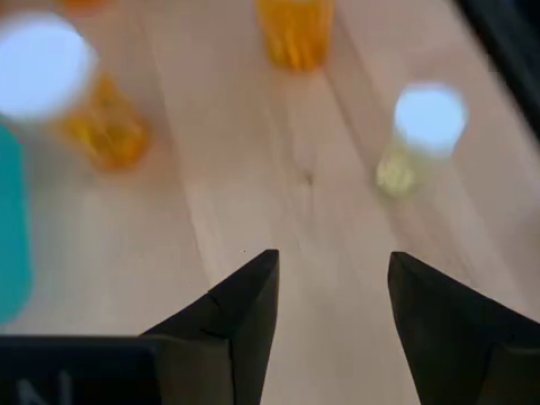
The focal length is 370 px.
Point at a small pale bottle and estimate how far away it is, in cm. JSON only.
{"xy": [430, 110], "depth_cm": 13.6}
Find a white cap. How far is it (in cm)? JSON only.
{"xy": [33, 57], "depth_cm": 14.6}
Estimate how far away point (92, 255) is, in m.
0.188
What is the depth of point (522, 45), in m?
0.212
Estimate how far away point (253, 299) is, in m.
0.073
